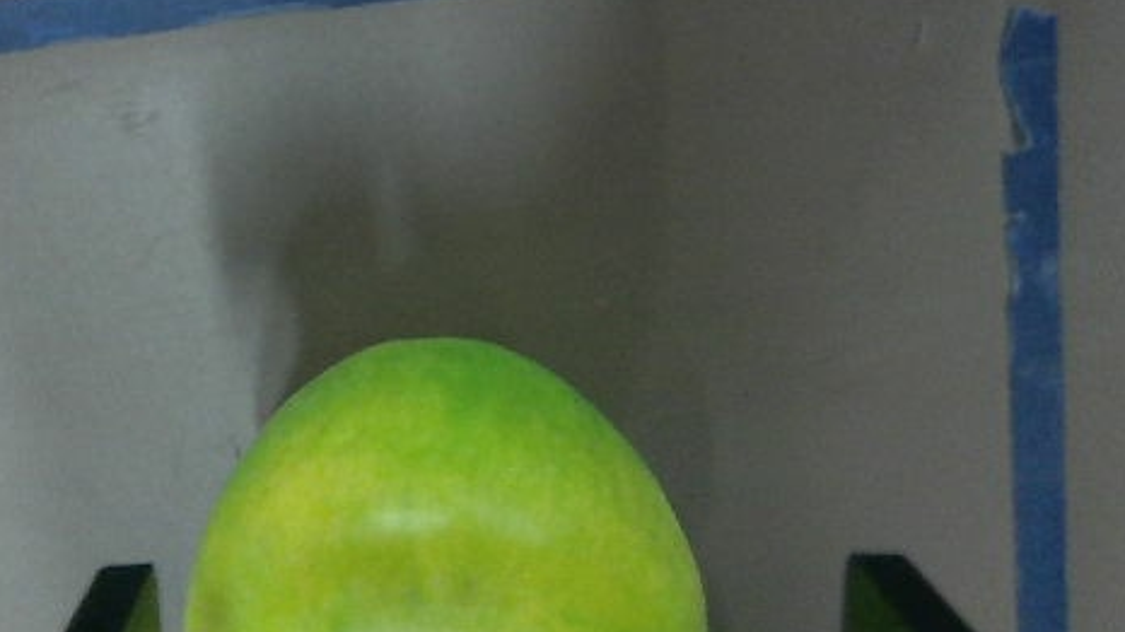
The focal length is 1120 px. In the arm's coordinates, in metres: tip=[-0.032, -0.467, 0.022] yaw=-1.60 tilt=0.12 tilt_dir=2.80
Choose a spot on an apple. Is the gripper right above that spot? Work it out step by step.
Apple: at (447, 565)
Spot straight below the gripper: (493, 583)
Offset right in the picture ~ -0.006 m
Offset up in the picture ~ 0.014 m
Picture right, in the arm's axes = (cos(yaw), sin(yaw)) = (cos(-1.60), sin(-1.60)) = (-0.029, -1.000)
Picture up, in the arm's axes = (-sin(yaw), cos(yaw)) = (1.000, -0.029)
Move = offset right * picture right + offset up * picture up = -0.006 * (-0.029, -1.000) + 0.014 * (1.000, -0.029) = (0.014, 0.006) m
Target = tip + move = (-0.032, -0.467) + (0.014, 0.006) = (-0.018, -0.461) m
Distance to move = sqrt(0.014**2 + 0.006**2) = 0.015 m
Lined up (within 0.02 m)? 0.015 < 0.02, so yes
